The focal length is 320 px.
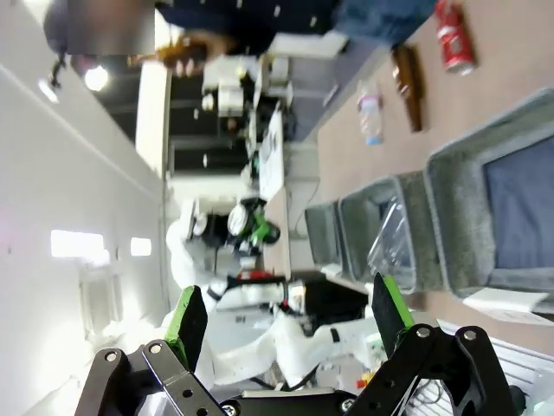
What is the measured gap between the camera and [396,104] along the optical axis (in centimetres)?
62.7

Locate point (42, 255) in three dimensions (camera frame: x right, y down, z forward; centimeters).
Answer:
(-170.0, 28.2, 191.1)

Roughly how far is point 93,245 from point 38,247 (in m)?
0.83

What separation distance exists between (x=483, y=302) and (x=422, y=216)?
197 millimetres

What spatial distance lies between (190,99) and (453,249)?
16.728 ft

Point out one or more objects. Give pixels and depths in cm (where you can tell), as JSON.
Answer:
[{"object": "basket", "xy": [454, 221], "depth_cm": 42.1}, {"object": "red can", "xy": [450, 39]}]

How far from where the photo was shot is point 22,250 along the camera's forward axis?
167.5 centimetres

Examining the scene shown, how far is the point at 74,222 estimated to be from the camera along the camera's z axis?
2.42 m

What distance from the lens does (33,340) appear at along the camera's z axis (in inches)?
61.84

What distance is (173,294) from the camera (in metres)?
4.52

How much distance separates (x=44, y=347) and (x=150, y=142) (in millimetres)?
3628

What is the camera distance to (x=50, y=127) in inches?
84.90

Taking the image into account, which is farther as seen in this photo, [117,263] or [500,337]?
[117,263]

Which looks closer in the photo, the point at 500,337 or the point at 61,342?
the point at 500,337

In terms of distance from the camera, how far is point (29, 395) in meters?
1.34

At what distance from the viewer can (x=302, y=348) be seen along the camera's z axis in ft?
2.81

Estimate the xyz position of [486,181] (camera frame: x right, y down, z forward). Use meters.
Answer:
(0.324, -0.054, 0.396)

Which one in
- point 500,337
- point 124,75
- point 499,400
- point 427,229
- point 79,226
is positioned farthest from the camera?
point 124,75
